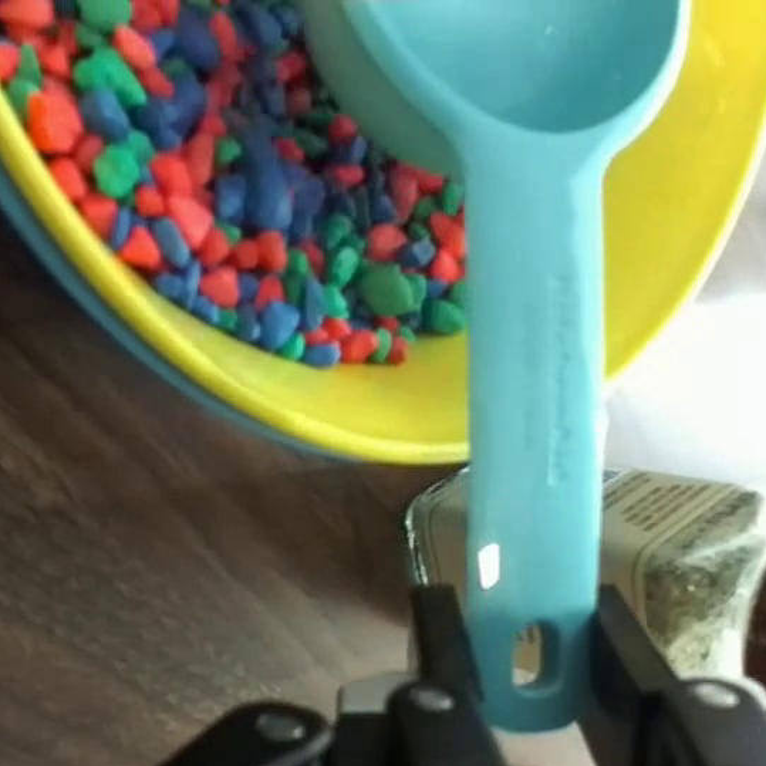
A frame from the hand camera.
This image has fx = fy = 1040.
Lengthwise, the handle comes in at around 8.2 centimetres.
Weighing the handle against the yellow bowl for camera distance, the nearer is the handle.
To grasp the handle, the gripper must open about 1.9 centimetres.
